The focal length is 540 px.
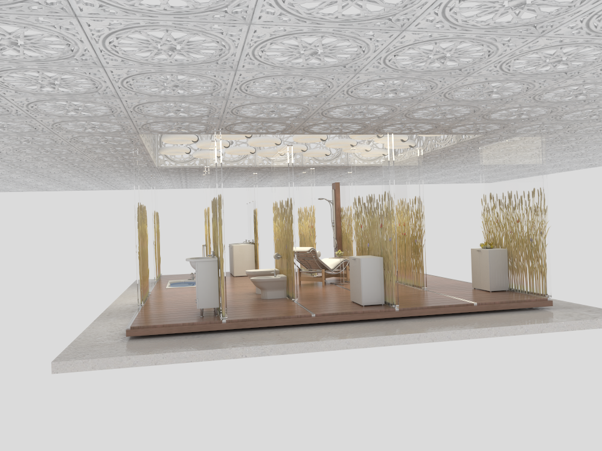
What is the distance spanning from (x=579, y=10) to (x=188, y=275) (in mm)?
12130

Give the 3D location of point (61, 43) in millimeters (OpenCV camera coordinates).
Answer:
(-1931, -1469, 4304)

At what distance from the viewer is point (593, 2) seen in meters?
3.84

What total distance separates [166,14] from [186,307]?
18.6 feet

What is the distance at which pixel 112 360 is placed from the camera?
6064 mm

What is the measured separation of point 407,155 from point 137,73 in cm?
619

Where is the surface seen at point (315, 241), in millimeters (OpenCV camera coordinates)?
(347, 391, 12825)

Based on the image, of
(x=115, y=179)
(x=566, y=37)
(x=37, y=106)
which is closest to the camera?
(x=566, y=37)

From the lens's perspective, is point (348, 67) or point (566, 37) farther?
point (348, 67)

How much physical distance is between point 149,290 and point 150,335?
3.14 meters

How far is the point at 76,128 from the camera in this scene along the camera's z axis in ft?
25.9

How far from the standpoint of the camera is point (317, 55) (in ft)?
16.0

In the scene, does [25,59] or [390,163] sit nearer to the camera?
[25,59]

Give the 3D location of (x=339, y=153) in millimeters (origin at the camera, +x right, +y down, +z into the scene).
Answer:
(1013, -1929, 14256)

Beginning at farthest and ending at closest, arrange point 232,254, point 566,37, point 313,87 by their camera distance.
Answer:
1. point 232,254
2. point 313,87
3. point 566,37

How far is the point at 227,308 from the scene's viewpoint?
8.36 meters

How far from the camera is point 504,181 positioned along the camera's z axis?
930 cm

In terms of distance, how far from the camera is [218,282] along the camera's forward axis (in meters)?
7.61

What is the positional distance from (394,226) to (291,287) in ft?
6.93

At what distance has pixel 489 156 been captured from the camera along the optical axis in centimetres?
973

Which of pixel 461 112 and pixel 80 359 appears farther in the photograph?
pixel 461 112

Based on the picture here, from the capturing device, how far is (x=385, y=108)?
726 centimetres

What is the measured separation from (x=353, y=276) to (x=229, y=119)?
10.1 feet
